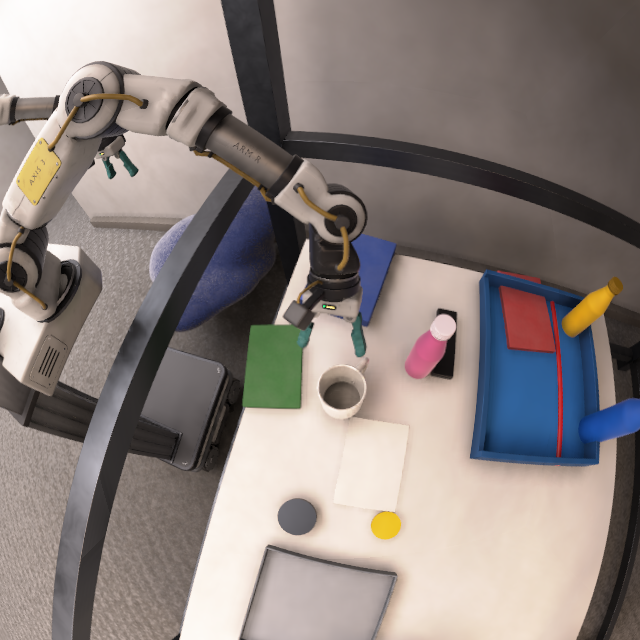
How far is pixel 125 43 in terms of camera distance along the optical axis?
72.7 centimetres

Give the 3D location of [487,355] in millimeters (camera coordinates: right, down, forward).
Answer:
(325, 69, 527)

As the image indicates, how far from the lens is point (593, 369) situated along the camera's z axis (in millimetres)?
473

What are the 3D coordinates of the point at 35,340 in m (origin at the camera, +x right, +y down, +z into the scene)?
(-0.458, 0.033, 0.338)

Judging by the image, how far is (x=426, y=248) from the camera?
4.983 feet

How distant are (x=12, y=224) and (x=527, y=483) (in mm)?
930

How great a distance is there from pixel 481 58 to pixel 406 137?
444mm

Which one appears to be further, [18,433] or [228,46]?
[18,433]

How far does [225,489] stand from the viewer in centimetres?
47.4

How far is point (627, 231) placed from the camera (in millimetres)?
570

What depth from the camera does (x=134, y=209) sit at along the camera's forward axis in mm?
1797

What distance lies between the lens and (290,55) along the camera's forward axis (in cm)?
79.6

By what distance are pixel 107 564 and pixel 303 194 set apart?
5.890 feet

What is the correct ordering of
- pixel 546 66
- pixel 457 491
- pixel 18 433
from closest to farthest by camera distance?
pixel 457 491 < pixel 546 66 < pixel 18 433

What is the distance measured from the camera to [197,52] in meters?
0.801

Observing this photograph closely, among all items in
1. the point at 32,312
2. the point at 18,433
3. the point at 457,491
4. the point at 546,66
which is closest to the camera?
the point at 32,312

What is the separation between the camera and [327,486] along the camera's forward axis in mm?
472

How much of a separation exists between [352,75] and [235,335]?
124.4cm

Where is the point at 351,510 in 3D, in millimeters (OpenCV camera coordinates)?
(54, 325, 449)

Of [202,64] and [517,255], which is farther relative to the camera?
[517,255]

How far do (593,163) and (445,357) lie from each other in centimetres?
111.0

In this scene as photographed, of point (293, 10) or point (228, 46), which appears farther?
point (228, 46)

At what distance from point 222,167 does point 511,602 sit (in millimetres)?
1880
